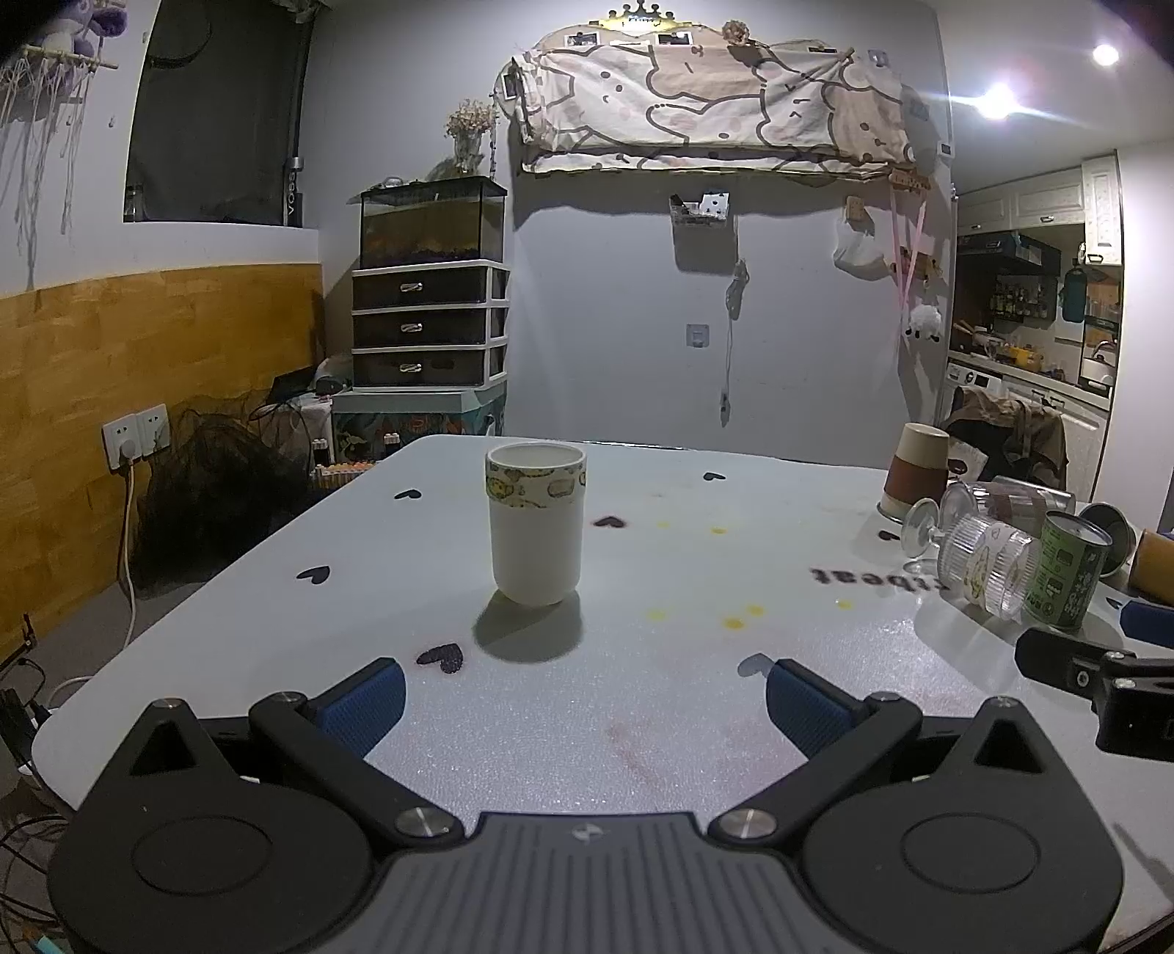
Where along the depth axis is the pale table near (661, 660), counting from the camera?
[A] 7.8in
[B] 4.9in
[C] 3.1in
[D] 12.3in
[D] 12.3in
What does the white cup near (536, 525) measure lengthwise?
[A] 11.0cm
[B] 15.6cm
[A] 11.0cm
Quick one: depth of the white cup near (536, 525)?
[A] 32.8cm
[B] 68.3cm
[A] 32.8cm
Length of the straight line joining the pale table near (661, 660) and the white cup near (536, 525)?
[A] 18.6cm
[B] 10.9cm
[B] 10.9cm
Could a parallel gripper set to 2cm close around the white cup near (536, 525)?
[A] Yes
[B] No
[B] No
